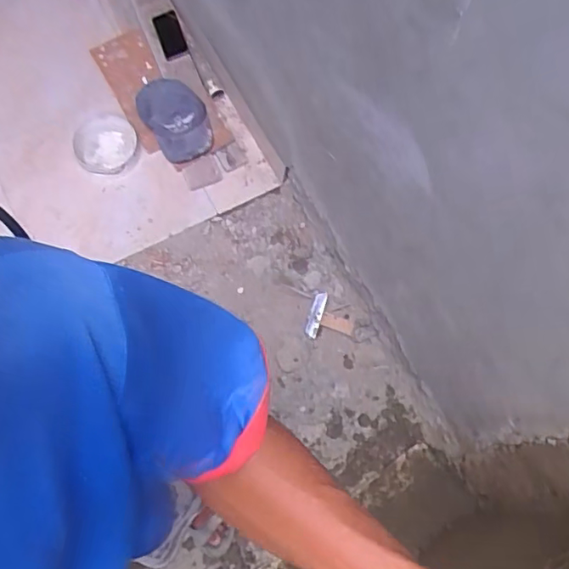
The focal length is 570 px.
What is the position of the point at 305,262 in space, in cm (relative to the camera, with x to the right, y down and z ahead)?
(5.5, -5.7, 150.8)

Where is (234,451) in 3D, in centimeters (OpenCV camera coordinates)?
(-3.6, 12.2, 41.6)

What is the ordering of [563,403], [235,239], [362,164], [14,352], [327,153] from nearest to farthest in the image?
[14,352], [563,403], [362,164], [327,153], [235,239]

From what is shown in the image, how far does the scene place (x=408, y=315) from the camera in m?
1.205

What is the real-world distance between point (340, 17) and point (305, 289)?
685 millimetres

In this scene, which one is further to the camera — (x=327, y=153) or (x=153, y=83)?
(x=153, y=83)

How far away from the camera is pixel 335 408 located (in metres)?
1.392

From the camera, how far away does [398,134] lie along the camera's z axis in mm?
979

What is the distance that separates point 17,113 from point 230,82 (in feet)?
1.951

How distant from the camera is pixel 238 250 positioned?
1.556m

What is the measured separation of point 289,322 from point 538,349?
75.6cm

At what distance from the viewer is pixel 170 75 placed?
63.44 inches

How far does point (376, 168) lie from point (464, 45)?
0.403 metres

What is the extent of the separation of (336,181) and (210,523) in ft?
2.700

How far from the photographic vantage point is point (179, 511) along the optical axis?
2.452 feet

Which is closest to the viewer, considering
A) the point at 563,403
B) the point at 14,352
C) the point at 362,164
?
the point at 14,352

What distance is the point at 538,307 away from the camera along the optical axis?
77.4 centimetres

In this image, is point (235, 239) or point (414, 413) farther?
point (235, 239)

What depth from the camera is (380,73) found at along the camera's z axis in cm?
94.7

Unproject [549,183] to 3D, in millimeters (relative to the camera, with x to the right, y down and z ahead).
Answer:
(303, -115, 653)

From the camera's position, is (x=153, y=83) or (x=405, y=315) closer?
(x=405, y=315)

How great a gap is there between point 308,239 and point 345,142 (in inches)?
15.50

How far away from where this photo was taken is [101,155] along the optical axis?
5.130ft
